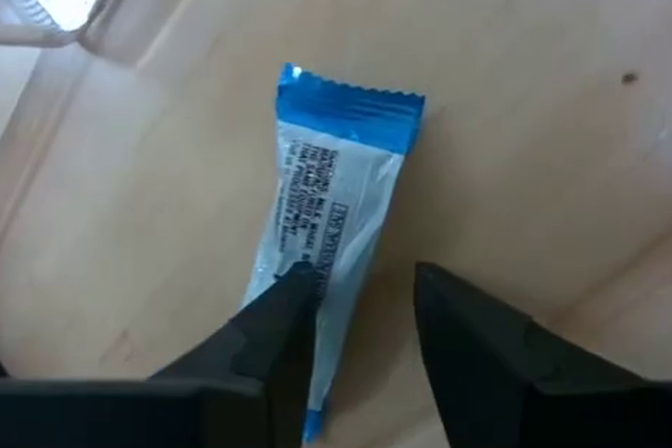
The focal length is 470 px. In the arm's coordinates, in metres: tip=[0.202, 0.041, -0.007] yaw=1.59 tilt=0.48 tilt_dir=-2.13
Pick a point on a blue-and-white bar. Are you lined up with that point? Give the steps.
Blue-and-white bar: at (334, 210)
Where the gripper would land: (367, 281)
Error right in the picture ≈ -0.003 m
Error up in the picture ≈ 0.018 m
Picture right, in the arm's axes = (cos(yaw), sin(yaw)) = (cos(1.59), sin(1.59)) = (-0.019, 1.000)
Picture up, in the arm's axes = (-sin(yaw), cos(yaw)) = (-1.000, -0.019)
Move = error right * picture right + error up * picture up = -0.003 * (-0.019, 1.000) + 0.018 * (-1.000, -0.019) = (-0.018, -0.003) m
Target = tip + move = (0.202, 0.041) + (-0.018, -0.003) = (0.184, 0.038) m
Length of the move = sqrt((-0.018)^2 + (-0.003)^2) = 0.018 m
Lined up (within 0.02 m)? 0.018 < 0.02, so yes
